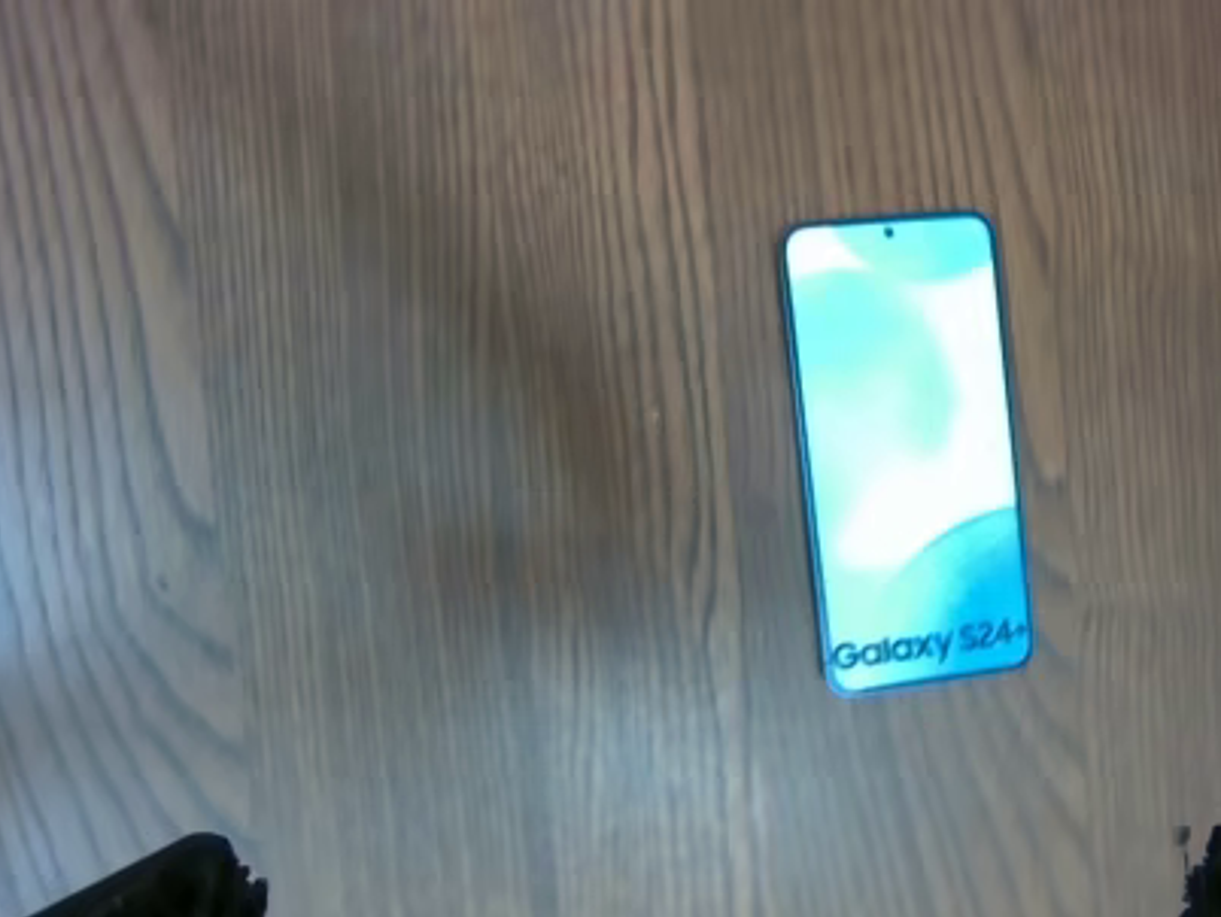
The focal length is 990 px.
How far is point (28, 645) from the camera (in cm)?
29.5
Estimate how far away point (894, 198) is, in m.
0.34
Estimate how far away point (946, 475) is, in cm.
33.6
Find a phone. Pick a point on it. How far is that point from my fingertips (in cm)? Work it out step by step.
Where the fingertips would meet: pixel (721, 897), depth ≈ 9.5 cm
Phone: pixel (894, 308), depth ≈ 33.1 cm
Forward = object depth − fingertip depth = 33.1 − 9.5 = 23.6 cm
Right of the fingertips ≈ 5.5 cm
Down from the fingertips ≈ -11.4 cm
Total distance = √(forward² + right² + down²) = √(23.6² + 5.5² + (-11.4)²) = 26.8 cm
